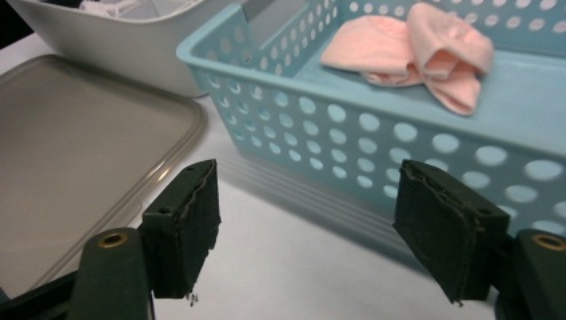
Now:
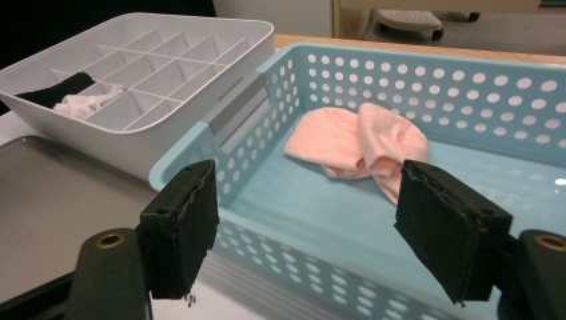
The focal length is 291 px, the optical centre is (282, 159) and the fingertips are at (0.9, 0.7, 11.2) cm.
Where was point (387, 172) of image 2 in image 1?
[445, 72]
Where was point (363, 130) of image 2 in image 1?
[417, 27]
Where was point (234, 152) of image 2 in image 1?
[267, 50]
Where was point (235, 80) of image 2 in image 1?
out of view
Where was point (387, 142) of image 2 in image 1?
[446, 39]
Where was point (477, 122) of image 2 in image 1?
[557, 20]
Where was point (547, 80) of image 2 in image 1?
out of view
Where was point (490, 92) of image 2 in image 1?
out of view
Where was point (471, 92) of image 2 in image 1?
out of view
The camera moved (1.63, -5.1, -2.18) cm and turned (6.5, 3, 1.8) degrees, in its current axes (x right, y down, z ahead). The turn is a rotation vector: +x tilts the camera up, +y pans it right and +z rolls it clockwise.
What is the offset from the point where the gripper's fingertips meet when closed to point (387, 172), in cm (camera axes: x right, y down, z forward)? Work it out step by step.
Match in image 1: (445, 72)
Lens distortion: small
Corrected for the turn = (445, 72) rotated by (-6.5, -3, -1.8) degrees = (419, 104)
Disparity in y = 104 − 172 = -68 px
Pixels from centre = 104 − 159 = -55 px
Depth = (focal length × move down − pixels from centre × move ahead) ÷ disparity = (291 × (-5.1) − (-55) × (-2.18)) ÷ (-68) = (-1484.1 − 119.9) ÷ (-68) = -1604 ÷ (-68) = 23.6 cm
Right of the camera = (x − centre x) × depth ÷ focal length = (387 − 282) × 23.6 ÷ 291 = 8.5 cm
Down from the camera = (y − centre y) × depth ÷ focal length = (172 − 159) × 23.6 ÷ 291 = 1.1 cm
Offset = (right, down, depth) − fingertips = (8.5, 1.1, 23.6) − (0.9, 0.7, 11.2) = (7.6, 0.4, 12.4) cm
Between the fingers? no
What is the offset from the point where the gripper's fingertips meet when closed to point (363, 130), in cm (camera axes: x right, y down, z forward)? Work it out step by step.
Match in image 1: (417, 27)
Lens distortion: small
Corrected for the turn = (417, 27) rotated by (-6.5, -3, -1.8) degrees = (390, 64)
Disparity in y = 64 − 130 = -66 px
Pixels from centre = 64 − 159 = -95 px
Depth = (focal length × move down − pixels from centre × move ahead) ÷ disparity = (291 × (-5.1) − (-95) × (-2.18)) ÷ (-66) = (-1484.1 − 207.1) ÷ (-66) = -1691.2 ÷ (-66) = 25.6 cm
Right of the camera = (x − centre x) × depth ÷ focal length = (363 − 282) × 25.6 ÷ 291 = 7.1 cm
Down from the camera = (y − centre y) × depth ÷ focal length = (130 − 159) × 25.6 ÷ 291 = -2.6 cm
Offset = (right, down, depth) − fingertips = (7.1, -2.6, 25.6) − (0.9, 0.7, 11.2) = (6.2, -3.3, 14.4) cm
Between the fingers? no
